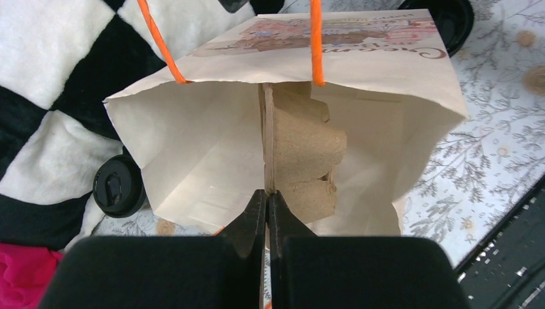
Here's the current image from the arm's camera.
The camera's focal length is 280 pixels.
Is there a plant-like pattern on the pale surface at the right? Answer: Yes, there is.
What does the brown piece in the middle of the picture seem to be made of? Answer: Cardboard
What distance separates the spot at pixel 306,151 from the camera? [cm] Answer: About 14.8 cm.
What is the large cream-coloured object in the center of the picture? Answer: It looks like an open paper bag with cord handles.
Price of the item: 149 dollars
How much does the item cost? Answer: The item costs 149 dollars.
